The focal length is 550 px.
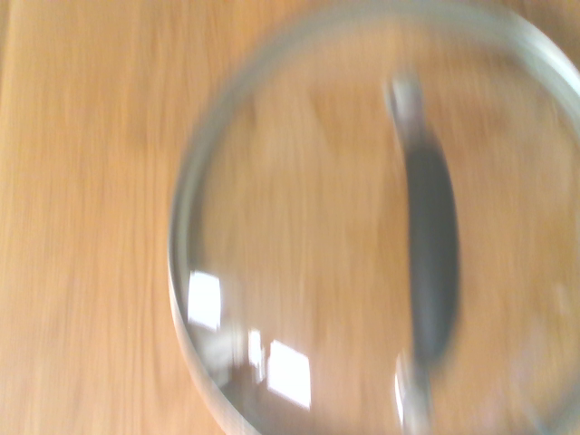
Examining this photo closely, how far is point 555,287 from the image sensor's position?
0.713 feet

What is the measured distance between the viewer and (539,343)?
21.8cm

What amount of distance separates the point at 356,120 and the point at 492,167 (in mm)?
56

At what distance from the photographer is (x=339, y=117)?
21.8 cm

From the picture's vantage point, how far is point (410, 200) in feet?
0.712

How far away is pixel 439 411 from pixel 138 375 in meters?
0.121

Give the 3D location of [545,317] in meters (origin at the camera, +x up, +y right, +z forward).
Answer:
(-0.041, 0.100, 0.218)

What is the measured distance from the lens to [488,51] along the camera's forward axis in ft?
0.706

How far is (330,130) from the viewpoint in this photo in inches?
8.58

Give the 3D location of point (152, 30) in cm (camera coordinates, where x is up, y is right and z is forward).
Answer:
(7.2, -5.5, 22.0)

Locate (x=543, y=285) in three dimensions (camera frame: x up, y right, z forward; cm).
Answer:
(-2.9, 9.9, 21.7)

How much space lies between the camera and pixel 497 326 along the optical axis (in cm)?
21.8

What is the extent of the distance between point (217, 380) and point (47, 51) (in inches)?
5.82

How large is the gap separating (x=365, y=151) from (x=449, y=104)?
1.46 inches

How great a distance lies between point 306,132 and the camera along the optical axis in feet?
0.716

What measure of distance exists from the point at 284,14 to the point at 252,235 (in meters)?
0.088

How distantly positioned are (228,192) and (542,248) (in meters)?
0.125

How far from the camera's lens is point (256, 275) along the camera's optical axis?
8.69 inches
